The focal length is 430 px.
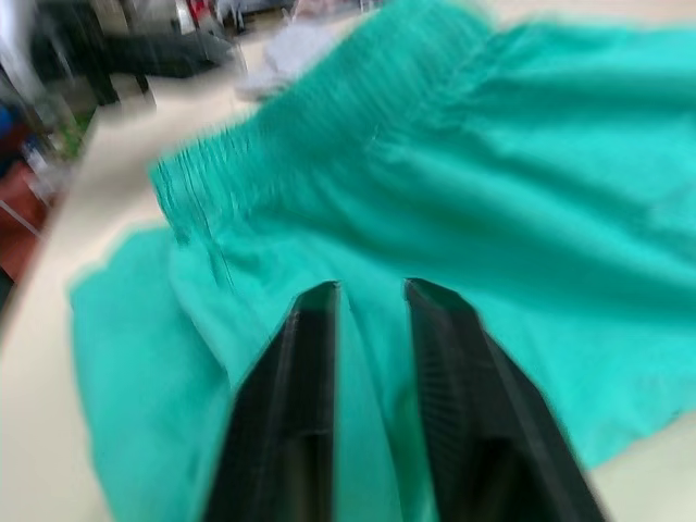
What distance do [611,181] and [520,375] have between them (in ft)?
0.272

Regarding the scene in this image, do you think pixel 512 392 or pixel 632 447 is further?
pixel 632 447

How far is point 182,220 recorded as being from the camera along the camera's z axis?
156 mm

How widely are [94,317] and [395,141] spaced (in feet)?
0.403

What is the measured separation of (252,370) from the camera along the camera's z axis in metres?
0.069

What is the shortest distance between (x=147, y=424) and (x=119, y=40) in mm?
193

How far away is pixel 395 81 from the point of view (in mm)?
127

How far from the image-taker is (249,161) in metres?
0.153

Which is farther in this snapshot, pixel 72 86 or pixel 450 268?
pixel 72 86

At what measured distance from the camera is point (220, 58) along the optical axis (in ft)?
0.701

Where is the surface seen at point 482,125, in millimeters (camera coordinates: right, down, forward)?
(40, -39, 126)

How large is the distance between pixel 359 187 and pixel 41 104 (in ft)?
0.621

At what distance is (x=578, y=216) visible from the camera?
0.120 m

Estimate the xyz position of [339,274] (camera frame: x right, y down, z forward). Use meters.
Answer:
(-0.003, 0.006, 0.135)

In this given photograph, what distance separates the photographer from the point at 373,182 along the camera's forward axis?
0.448 feet

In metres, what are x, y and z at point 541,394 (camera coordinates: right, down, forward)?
(0.030, 0.022, 0.067)

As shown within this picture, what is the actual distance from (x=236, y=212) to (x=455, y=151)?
3.17 inches

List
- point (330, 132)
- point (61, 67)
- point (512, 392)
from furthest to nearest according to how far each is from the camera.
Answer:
point (61, 67) > point (330, 132) > point (512, 392)

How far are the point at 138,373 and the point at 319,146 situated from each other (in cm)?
9.2

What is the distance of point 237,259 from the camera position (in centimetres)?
14.7

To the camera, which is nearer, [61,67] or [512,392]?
[512,392]

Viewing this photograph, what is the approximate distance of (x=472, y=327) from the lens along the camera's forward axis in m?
0.074

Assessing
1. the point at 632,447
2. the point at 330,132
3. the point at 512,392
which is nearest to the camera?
the point at 512,392
